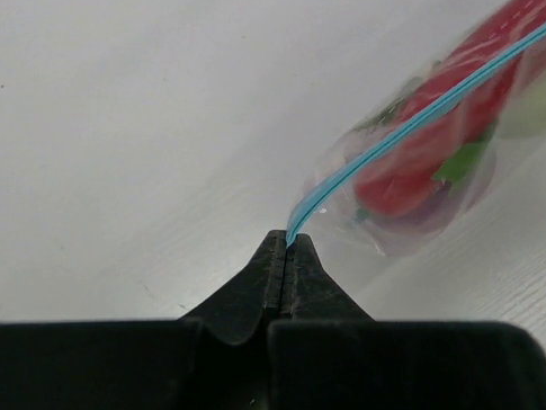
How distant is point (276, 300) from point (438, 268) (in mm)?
232

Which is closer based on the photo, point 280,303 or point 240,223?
point 280,303

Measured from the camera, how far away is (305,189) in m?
0.305

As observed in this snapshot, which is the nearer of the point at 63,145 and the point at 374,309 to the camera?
the point at 374,309

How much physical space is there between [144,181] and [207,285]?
8.9 centimetres

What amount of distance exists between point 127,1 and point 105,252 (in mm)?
197

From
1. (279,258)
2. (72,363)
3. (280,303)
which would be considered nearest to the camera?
(72,363)

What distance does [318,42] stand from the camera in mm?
324

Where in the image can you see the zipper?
[450,96]

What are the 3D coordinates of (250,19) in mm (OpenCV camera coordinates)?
(-17, -142, 334)

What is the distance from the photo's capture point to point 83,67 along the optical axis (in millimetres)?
350

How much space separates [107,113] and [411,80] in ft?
0.750

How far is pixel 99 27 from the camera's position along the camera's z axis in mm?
352

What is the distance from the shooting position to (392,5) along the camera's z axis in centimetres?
31.9

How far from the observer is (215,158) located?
0.324 meters

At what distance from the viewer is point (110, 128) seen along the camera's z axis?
0.339m

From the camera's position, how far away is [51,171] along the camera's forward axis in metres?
0.342

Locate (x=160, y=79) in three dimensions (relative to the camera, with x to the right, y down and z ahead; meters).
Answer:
(-0.085, -0.096, 0.339)

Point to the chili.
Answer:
(417, 169)
